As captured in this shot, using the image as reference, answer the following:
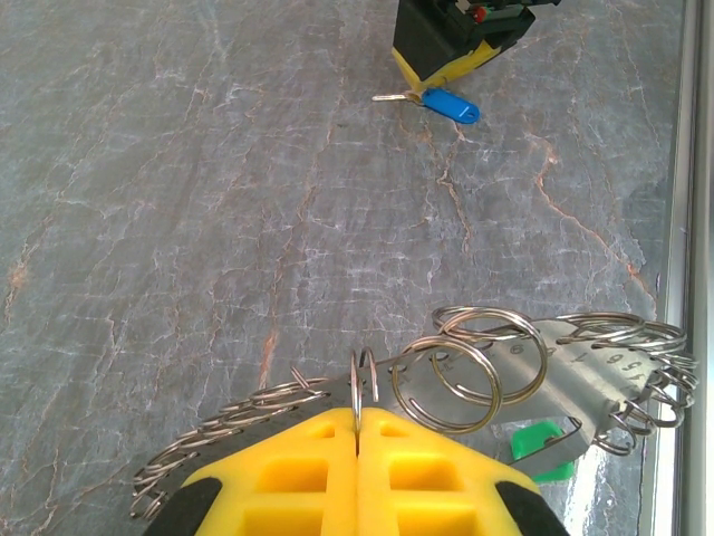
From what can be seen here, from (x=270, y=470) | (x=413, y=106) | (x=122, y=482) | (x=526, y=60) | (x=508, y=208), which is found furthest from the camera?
(x=526, y=60)

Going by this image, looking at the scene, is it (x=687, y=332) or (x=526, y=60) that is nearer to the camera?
(x=687, y=332)

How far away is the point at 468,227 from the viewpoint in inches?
11.00

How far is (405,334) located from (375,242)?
0.064 m

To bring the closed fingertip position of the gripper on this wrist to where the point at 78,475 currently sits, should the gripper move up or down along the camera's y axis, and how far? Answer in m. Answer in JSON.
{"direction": "down", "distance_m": 0.063}

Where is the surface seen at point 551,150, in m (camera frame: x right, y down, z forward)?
(0.145, -0.086, 0.315)

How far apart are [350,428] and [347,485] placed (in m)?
0.018

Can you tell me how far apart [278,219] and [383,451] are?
0.757ft

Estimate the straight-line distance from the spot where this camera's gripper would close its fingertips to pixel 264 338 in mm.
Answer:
157

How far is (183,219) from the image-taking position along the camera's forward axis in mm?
291

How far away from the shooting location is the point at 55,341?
0.245m

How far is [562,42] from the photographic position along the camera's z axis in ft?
1.273

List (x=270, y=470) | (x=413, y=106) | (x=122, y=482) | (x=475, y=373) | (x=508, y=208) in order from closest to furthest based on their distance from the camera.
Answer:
(x=270, y=470), (x=475, y=373), (x=122, y=482), (x=508, y=208), (x=413, y=106)

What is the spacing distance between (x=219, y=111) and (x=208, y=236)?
126mm

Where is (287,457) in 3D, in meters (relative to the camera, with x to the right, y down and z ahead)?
(-0.011, 0.031, 0.072)

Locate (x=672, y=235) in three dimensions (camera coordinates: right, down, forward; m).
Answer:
(0.201, -0.021, 0.272)

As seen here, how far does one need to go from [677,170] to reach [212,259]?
1.049ft

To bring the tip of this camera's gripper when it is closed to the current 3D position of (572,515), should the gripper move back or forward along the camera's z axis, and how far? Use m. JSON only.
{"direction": "forward", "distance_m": 0.098}

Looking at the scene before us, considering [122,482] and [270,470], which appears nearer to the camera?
[270,470]

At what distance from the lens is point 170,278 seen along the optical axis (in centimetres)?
26.5

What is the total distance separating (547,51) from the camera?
381 millimetres

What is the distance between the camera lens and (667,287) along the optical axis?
9.94 inches

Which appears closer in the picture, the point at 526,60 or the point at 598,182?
the point at 598,182

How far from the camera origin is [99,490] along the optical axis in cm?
20.3

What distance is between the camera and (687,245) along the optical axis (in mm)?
270

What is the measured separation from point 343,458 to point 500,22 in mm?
294

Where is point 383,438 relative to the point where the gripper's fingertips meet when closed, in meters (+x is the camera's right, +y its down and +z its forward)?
(0.004, -0.005, -0.016)
